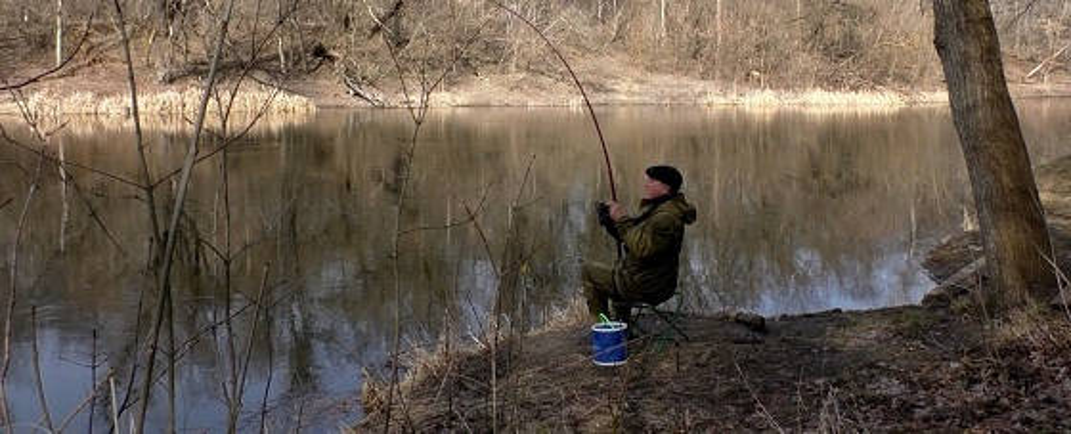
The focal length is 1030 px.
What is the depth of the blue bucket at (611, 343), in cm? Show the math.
Endpoints: (608, 321), (608, 366)
Real size: about 22.5 cm
Size in pixels = 366 - 321 = 45 px
Distance from the camera = focal length * real size / size in pixels = 1030 * 22.5 / 45 = 515.0 cm
